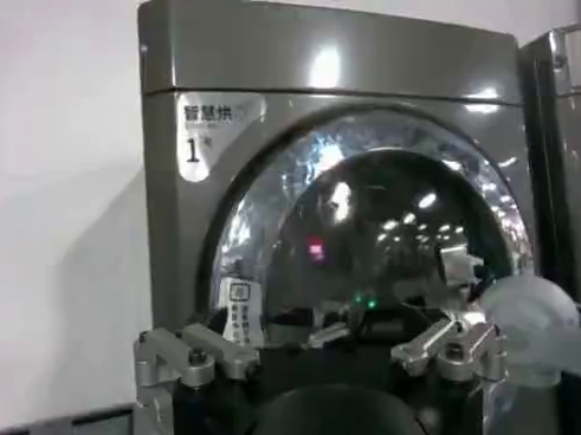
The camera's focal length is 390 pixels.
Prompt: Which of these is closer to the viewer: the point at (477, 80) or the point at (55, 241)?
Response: the point at (477, 80)

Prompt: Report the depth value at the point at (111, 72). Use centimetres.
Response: 126.0 centimetres

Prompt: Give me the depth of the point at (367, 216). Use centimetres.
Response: 63.1 centimetres

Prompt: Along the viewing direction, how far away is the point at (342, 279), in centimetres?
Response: 61.2 centimetres

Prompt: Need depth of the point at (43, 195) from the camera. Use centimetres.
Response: 116.2 centimetres

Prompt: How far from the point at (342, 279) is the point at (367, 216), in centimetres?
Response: 10.9 centimetres

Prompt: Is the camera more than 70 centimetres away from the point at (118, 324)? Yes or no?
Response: yes

